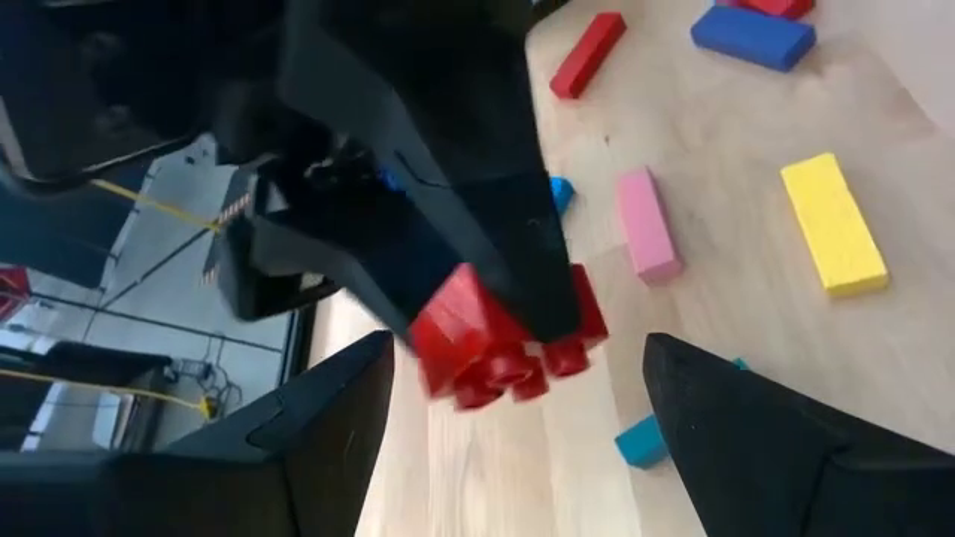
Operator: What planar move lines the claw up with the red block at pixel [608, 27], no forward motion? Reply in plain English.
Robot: To aim the arm at the red block at pixel [608, 27], jog it 3.6 in to the right and 4.3 in up.
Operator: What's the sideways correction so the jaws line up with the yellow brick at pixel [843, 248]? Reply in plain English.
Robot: With respect to the gripper tips, the lateral displacement of the yellow brick at pixel [843, 248] is 6.2 in to the right.
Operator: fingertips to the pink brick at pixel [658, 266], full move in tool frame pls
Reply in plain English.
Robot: The TCP reaches the pink brick at pixel [658, 266] after a tool-frame translation of 3.6 in to the right, 1.4 in down and 6.5 in forward.
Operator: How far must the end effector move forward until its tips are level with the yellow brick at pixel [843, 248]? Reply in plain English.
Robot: Measured along the approach axis, the fingertips are short of the yellow brick at pixel [843, 248] by 4.6 in.
